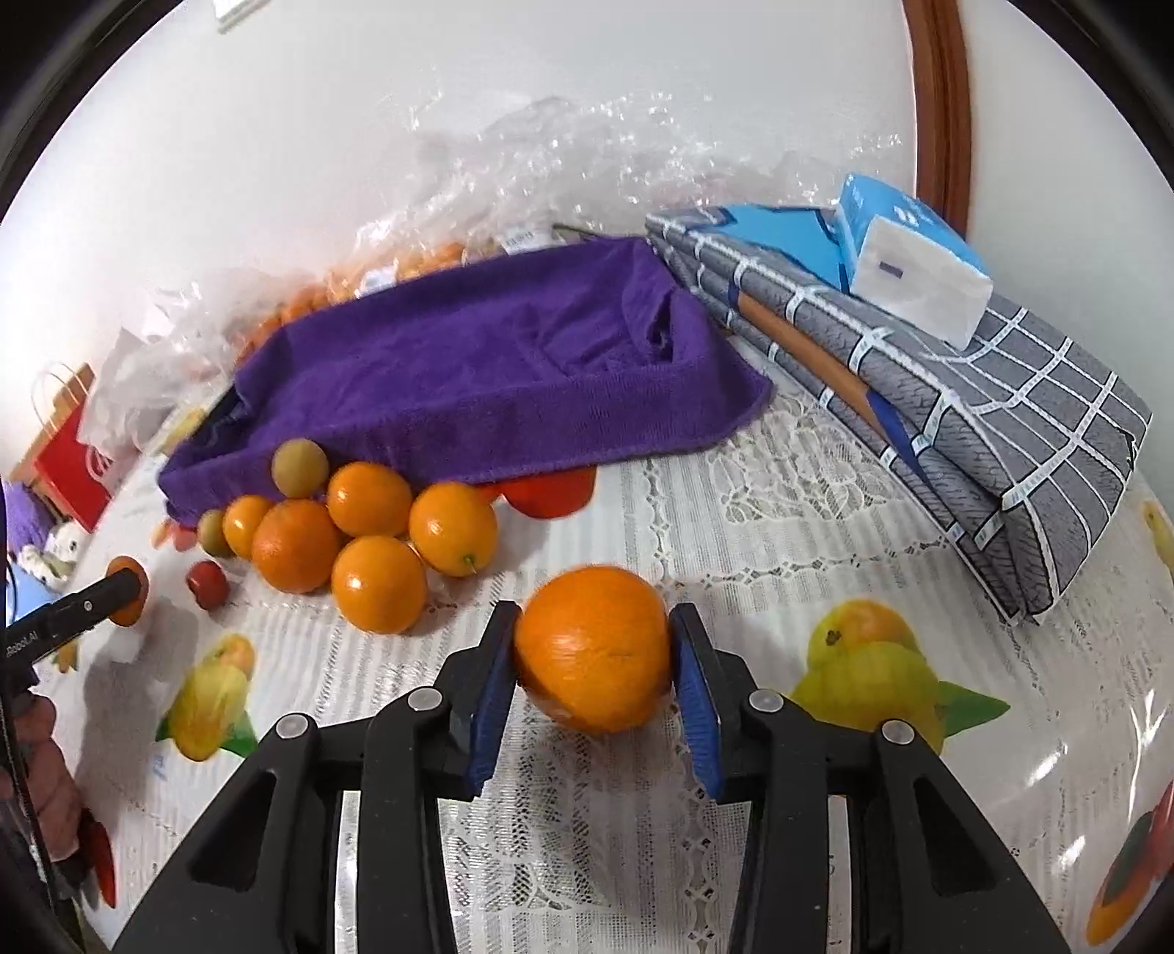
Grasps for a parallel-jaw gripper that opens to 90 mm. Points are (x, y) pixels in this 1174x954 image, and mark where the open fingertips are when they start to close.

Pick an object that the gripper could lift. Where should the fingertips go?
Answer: [[342, 636], [510, 514]]

